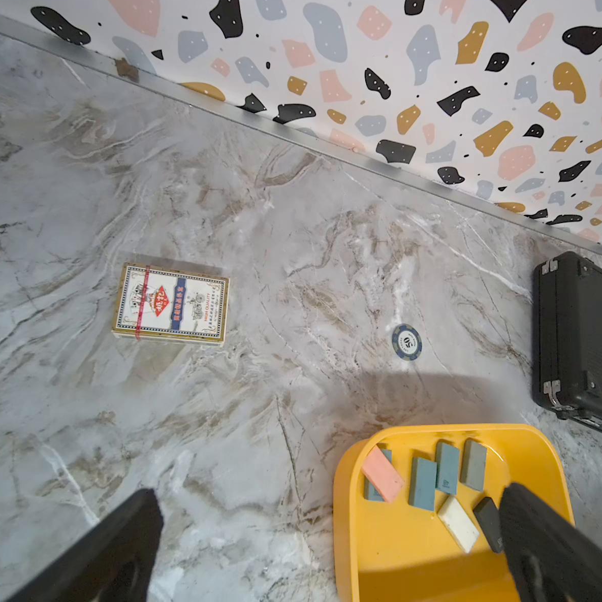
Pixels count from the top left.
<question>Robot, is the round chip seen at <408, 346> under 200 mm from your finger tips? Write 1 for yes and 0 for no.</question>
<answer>0</answer>
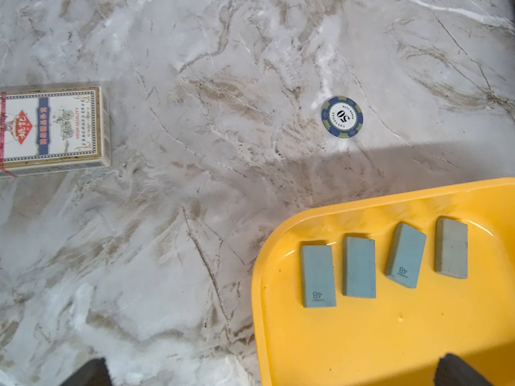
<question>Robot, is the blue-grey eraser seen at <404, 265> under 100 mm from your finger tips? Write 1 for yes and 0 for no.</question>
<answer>0</answer>
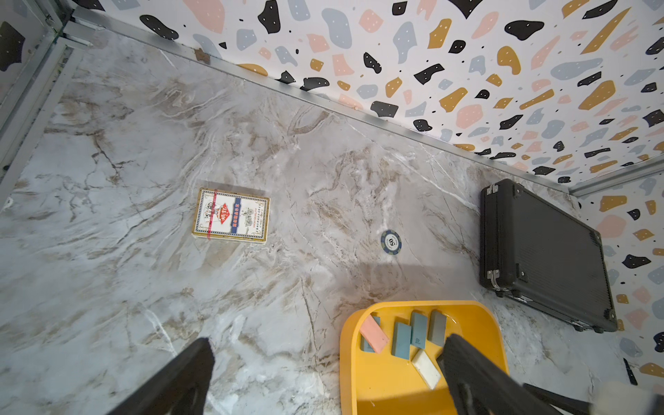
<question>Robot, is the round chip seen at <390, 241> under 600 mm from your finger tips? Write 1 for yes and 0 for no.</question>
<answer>1</answer>
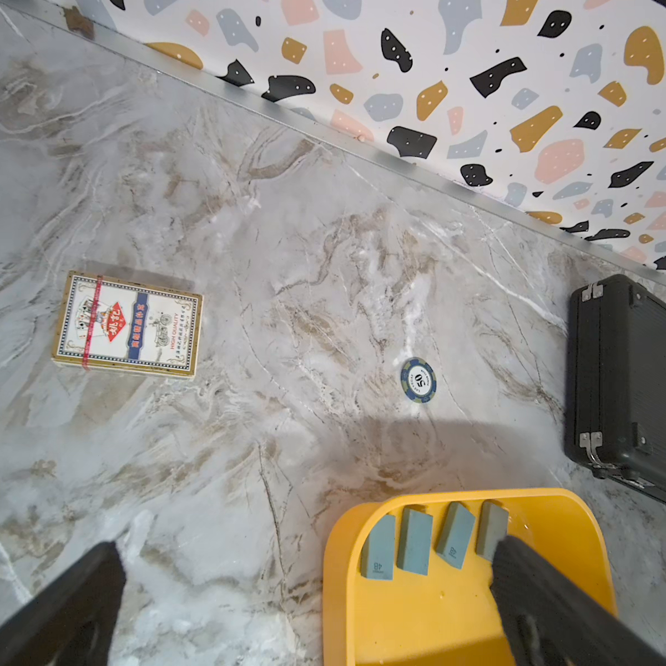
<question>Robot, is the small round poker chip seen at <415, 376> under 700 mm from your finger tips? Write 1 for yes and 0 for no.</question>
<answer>1</answer>
